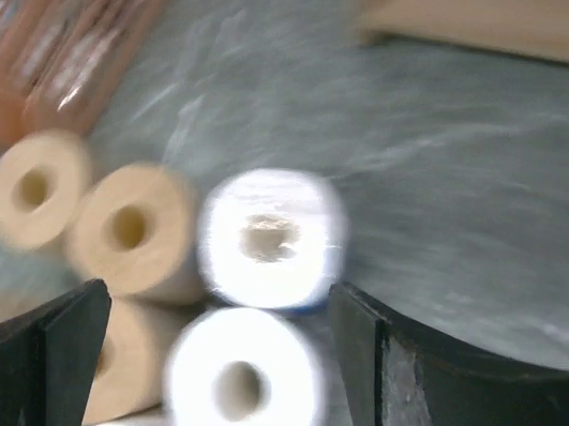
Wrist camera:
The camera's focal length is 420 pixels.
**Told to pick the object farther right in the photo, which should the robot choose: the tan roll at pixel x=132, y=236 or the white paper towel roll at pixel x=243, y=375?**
the white paper towel roll

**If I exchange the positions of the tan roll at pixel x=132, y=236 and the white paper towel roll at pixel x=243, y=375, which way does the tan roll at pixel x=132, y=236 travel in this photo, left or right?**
right

